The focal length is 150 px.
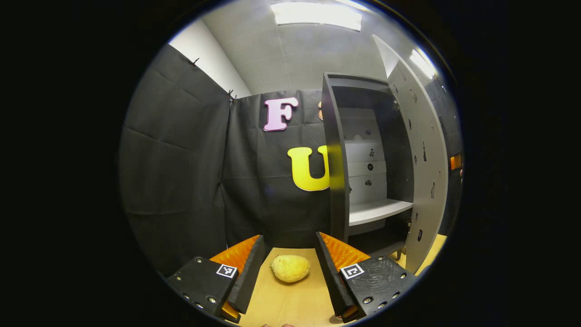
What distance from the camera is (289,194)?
0.90 m

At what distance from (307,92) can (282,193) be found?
3.153 feet

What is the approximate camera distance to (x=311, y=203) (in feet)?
2.85

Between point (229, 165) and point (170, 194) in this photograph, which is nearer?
point (170, 194)

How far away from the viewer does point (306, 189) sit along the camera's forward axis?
2.886 ft

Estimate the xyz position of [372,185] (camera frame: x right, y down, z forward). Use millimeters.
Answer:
(461, 122, 692)

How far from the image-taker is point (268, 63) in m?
2.01

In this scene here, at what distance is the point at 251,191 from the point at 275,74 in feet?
8.57

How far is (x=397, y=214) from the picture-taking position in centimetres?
54.0

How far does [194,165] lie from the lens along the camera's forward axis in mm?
829

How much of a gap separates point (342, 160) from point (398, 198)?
0.45 meters

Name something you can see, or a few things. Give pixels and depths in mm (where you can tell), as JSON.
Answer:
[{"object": "pale wooden tabletop", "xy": [290, 304]}, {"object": "tall dark-framed cabinet", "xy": [336, 159], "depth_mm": 524}]

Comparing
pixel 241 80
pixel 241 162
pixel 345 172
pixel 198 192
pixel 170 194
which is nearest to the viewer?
pixel 345 172

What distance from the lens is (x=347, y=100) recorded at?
0.62 metres

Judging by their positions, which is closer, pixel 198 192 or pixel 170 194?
pixel 170 194

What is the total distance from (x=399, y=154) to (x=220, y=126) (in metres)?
1.32

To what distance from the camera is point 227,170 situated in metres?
1.04

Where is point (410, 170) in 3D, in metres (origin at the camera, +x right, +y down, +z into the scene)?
(0.531, 0.028, 0.467)
